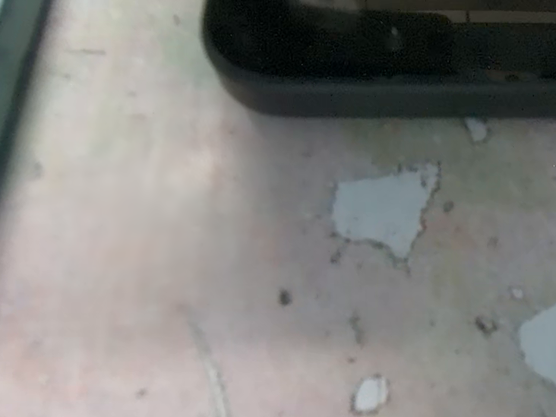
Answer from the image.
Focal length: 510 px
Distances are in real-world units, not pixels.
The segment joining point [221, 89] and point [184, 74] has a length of 0.007 m.
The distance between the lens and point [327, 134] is 0.083 m.
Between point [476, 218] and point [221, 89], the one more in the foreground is point [476, 218].
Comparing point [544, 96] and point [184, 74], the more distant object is point [184, 74].
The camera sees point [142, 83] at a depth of 0.096 m.
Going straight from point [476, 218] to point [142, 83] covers 0.059 m.
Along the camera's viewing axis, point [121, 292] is 0.082 m out.
